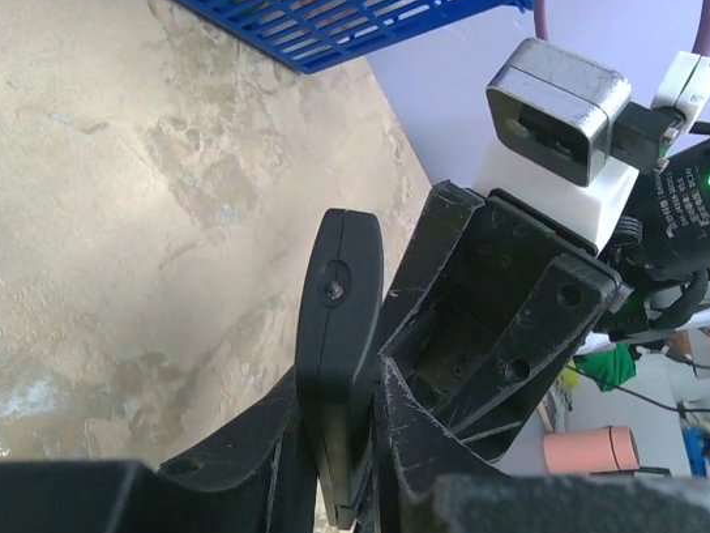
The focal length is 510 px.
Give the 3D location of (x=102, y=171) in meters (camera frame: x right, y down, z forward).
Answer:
(-0.134, -0.050, 0.276)

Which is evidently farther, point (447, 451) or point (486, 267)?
point (486, 267)

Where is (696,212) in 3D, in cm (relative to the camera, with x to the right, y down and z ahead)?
(14.9, -2.4, 21.6)

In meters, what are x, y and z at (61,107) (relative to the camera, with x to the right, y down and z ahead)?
(-0.150, -0.081, 0.266)

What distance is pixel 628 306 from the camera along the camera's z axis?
283mm

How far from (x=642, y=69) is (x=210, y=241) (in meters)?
0.535

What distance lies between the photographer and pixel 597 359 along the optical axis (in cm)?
138.0

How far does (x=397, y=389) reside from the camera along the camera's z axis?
0.371 ft

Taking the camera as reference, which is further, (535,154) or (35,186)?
(35,186)

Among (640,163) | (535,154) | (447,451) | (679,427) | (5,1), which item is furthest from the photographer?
(679,427)

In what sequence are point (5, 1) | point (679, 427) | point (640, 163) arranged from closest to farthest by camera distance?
point (640, 163), point (5, 1), point (679, 427)

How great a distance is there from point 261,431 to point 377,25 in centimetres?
38.9

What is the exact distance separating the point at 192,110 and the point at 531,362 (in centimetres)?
27.7

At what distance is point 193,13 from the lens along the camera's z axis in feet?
1.226

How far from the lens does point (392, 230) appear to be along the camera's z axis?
0.566 m

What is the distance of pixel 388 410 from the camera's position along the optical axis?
10.0 cm

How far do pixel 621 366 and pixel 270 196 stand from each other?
1341 millimetres

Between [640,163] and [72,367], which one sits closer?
[640,163]

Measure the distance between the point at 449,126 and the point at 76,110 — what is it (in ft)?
1.654

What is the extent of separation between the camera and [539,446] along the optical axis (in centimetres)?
79.5

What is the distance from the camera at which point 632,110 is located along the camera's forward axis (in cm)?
16.0

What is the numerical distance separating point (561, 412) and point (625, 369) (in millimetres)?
579

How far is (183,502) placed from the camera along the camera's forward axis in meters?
0.040
